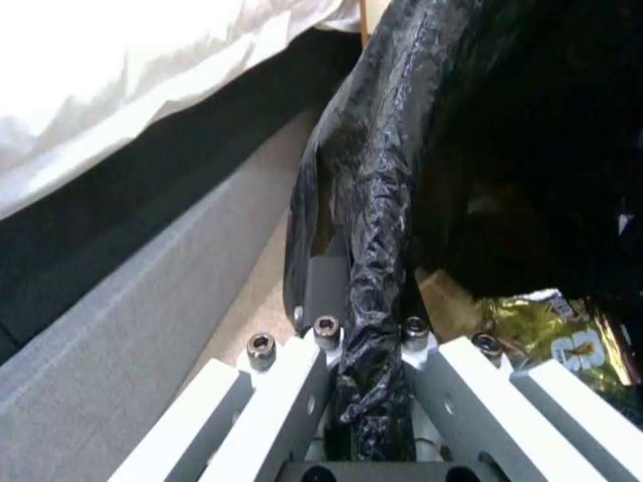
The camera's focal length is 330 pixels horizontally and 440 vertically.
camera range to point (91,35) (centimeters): 31.4
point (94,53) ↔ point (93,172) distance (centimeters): 11.0
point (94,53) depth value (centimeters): 31.7
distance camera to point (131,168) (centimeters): 42.0
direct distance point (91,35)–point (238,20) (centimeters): 19.5
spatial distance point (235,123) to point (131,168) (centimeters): 19.1
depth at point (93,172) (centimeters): 38.1
